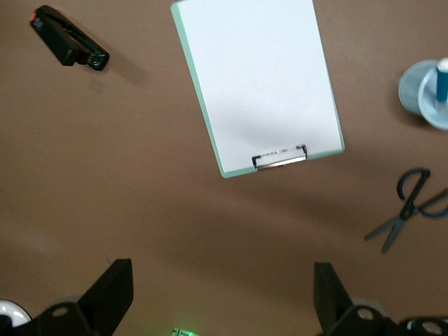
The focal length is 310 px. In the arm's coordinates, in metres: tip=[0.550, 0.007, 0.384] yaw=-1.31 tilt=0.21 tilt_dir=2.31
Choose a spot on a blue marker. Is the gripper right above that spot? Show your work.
Blue marker: pixel (445, 66)
Going straight down, the gripper lands at: (279, 143)
Offset right in the image ~ 0.200 m
Offset up in the image ~ 0.115 m
Image right, in the arm's axes = (cos(yaw), sin(yaw)) = (cos(-1.31), sin(-1.31)) = (0.258, -0.966)
Image up, in the arm's axes = (-sin(yaw), cos(yaw)) = (0.966, 0.258)
Move = offset right * image right + offset up * image up = 0.200 * (0.258, -0.966) + 0.115 * (0.966, 0.258) = (0.163, -0.164) m
New position = tip + move = (0.550, 0.007) + (0.163, -0.164) = (0.713, -0.157) m
Distance to move = sqrt(0.163**2 + (-0.164)**2) = 0.231 m
Lined up (within 0.02 m)? 0.231 >= 0.02, so no
